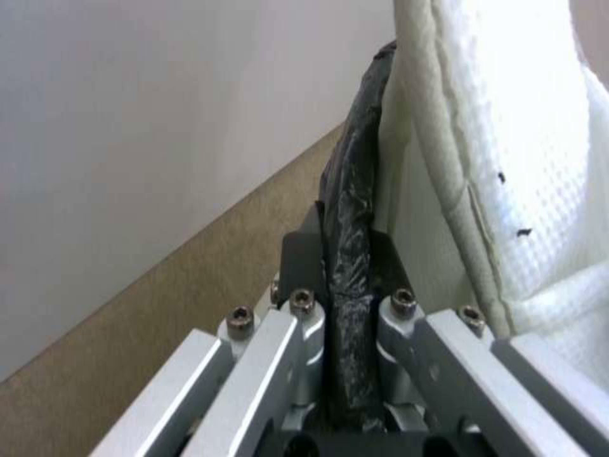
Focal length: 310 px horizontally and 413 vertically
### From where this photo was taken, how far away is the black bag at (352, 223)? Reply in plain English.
Roughly 4.4 in from the viewpoint.

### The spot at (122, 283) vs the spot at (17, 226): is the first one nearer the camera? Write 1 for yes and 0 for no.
0

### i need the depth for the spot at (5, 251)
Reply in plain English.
Depth: 10.7 in.

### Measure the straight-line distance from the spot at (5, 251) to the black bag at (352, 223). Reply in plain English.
12.8 in or so.

